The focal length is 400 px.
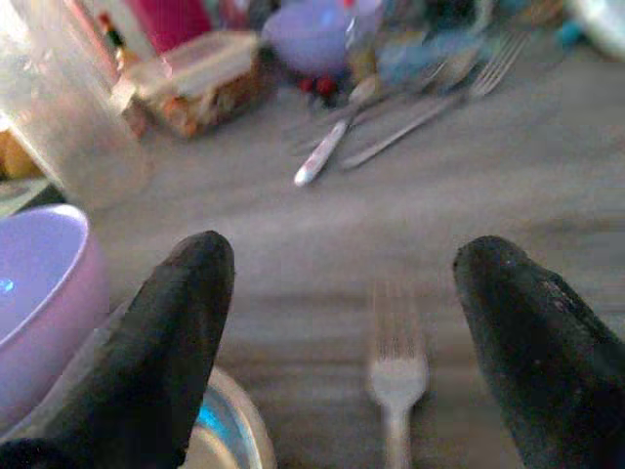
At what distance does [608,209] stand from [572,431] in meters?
0.176

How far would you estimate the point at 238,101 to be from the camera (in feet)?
1.398

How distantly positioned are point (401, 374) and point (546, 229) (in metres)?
0.106

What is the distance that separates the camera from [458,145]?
26.9cm

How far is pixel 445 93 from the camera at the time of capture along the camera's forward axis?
1.063 feet

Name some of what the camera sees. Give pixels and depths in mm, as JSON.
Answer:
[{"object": "fork", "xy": [395, 376], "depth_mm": 159}]

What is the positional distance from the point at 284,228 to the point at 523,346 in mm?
192

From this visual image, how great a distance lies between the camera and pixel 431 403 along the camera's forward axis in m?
0.148

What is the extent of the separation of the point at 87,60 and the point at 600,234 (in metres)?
0.367

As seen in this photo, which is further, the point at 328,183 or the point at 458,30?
the point at 458,30

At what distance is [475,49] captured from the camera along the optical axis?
14.03 inches

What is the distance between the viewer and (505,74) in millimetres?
321

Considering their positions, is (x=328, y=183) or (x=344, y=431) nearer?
(x=344, y=431)

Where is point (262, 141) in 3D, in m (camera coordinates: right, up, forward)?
(-0.044, 0.079, 0.354)

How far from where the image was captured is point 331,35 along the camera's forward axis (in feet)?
1.275

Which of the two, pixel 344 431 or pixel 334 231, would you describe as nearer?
pixel 344 431

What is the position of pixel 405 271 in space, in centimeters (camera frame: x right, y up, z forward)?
(4.8, -2.1, 20.0)

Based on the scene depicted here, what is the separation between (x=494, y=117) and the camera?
0.282 m
